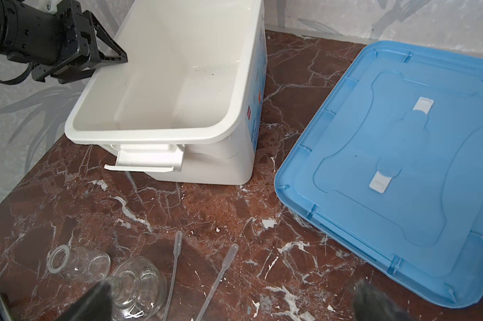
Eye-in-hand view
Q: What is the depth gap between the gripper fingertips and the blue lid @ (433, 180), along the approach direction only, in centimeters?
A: 20.0 cm
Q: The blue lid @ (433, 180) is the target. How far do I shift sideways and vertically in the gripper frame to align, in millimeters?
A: 266 mm to the right; 80 mm down
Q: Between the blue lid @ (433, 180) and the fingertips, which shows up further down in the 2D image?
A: the fingertips
